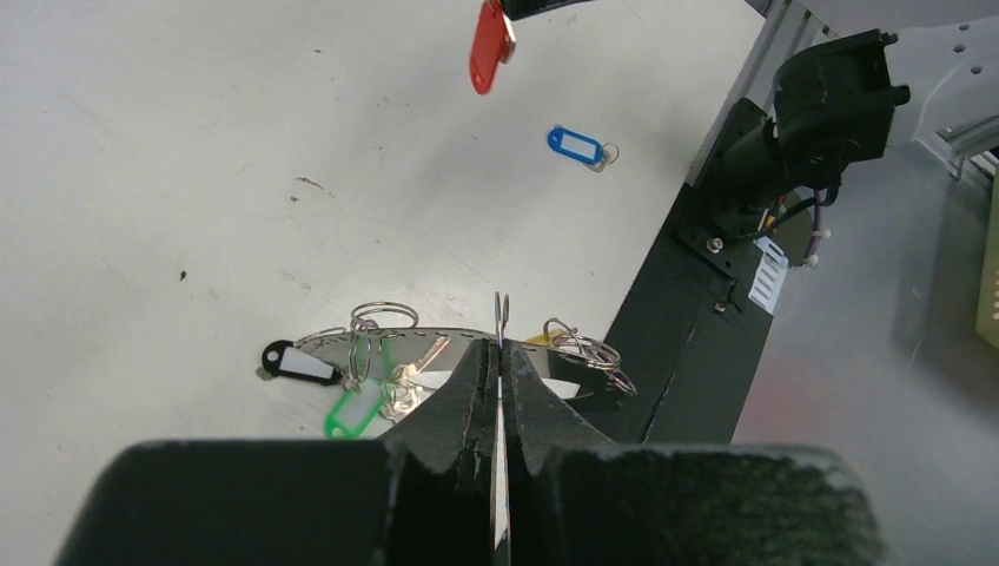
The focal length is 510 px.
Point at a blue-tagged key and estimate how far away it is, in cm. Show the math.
Pixel: (570, 144)
Endpoints: (548, 134), (604, 157)
Size in the image = √((604 - 548)² + (157 - 134)²) = 61 px
Physical size ≈ 5.0 cm
Depth = focal length × physical size / size in the image = 510 × 5.0 / 61 = 41.8 cm
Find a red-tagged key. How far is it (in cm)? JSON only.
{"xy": [494, 41], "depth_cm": 23.0}
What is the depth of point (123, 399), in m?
0.271
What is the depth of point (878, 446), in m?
0.446
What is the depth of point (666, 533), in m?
0.031
